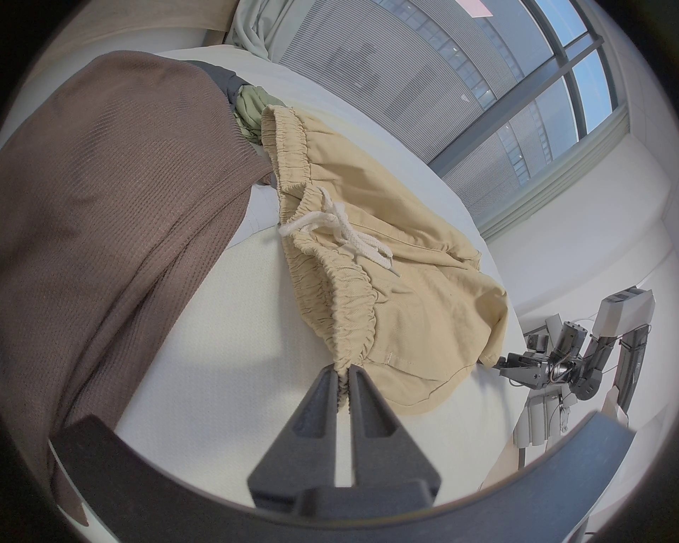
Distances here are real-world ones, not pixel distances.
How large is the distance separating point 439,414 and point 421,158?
5.266 feet

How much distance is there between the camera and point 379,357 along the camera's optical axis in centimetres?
10.2

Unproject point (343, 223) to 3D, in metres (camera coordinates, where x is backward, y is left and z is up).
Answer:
(-0.129, -0.003, 0.034)

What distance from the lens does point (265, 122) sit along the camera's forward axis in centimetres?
16.2

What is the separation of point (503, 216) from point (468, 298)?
184.0cm

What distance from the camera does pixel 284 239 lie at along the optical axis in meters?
0.137

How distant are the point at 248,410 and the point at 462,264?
0.340 m

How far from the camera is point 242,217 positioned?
115 mm

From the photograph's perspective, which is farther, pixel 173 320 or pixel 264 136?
pixel 264 136

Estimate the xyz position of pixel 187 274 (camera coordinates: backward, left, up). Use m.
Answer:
(-0.080, 0.080, -0.001)

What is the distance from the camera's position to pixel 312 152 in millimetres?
150

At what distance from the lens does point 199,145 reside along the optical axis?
9.4cm

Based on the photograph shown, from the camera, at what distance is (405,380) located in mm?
115

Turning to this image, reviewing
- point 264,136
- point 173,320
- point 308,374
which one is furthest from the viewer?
point 264,136

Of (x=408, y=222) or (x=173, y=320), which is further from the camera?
(x=408, y=222)

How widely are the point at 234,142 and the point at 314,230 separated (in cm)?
9.8

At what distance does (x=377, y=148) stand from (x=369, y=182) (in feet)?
1.448

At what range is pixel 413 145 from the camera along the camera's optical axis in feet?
3.775

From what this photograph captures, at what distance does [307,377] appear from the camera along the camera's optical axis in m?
0.105

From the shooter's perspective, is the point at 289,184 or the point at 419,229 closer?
the point at 289,184

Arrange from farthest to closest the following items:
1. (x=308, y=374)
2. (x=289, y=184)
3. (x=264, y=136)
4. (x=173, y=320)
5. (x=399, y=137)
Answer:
(x=399, y=137) → (x=264, y=136) → (x=289, y=184) → (x=308, y=374) → (x=173, y=320)

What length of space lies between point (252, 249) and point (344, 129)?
44.5 centimetres

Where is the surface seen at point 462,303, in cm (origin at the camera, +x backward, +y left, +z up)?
(-23.8, -18.3, -4.7)
